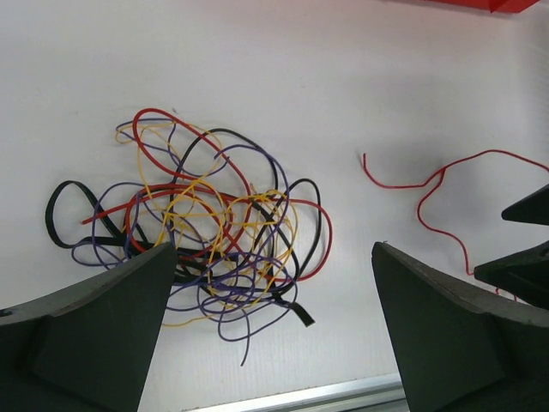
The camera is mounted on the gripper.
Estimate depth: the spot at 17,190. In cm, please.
About 27.3 centimetres.
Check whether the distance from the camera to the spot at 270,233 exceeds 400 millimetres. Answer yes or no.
No.
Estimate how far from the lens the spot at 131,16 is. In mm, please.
About 312 millimetres.
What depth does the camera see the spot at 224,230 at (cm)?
About 30.5 centimetres.
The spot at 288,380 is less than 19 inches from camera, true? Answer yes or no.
Yes.
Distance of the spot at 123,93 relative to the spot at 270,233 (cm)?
About 18.6 centimetres.
